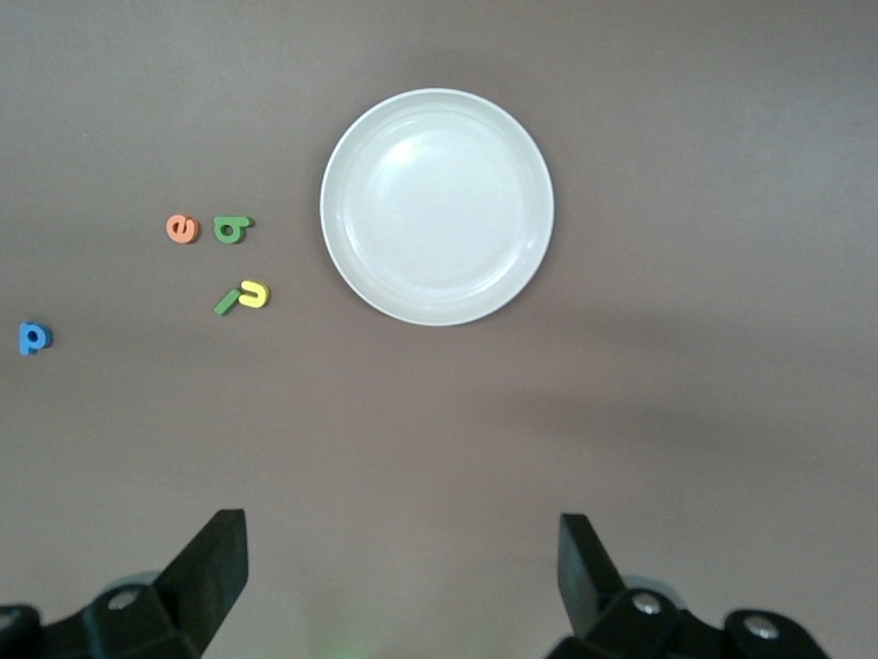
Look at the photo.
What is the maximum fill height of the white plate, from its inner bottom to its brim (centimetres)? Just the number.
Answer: 2
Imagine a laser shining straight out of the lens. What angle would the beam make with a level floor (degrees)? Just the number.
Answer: 75
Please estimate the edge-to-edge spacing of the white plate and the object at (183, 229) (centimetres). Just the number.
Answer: 12
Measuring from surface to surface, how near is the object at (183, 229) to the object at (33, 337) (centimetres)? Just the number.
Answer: 16
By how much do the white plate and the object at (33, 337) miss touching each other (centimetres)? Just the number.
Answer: 30
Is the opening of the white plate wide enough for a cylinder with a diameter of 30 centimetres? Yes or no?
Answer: no
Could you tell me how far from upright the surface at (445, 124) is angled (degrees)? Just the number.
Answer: 73
